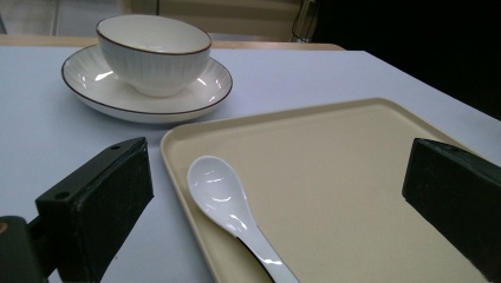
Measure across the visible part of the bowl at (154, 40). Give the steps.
Real span ≈ 10.2 cm
Edge pixels: (100, 47), (206, 64)
Span in pixels = √((206 − 100)² + (64 − 47)²) = 107 px
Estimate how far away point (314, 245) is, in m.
0.193
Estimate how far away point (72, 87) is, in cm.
23.3
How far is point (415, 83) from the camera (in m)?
0.555
